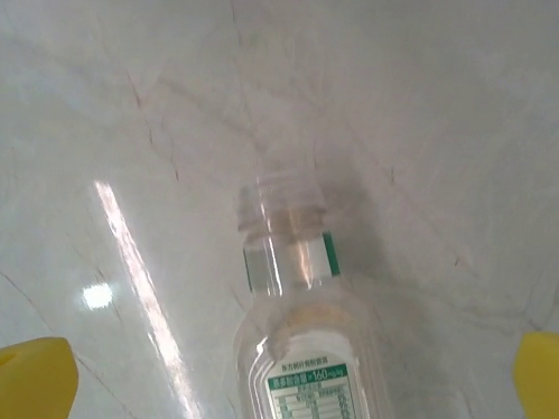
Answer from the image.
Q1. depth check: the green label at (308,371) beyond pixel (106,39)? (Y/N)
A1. N

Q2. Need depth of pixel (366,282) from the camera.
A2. about 0.217 metres

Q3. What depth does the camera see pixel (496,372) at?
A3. about 0.202 metres

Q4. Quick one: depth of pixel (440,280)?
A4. about 0.211 metres

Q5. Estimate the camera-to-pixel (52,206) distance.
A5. about 0.250 metres

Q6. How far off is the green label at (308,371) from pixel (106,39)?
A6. about 0.219 metres

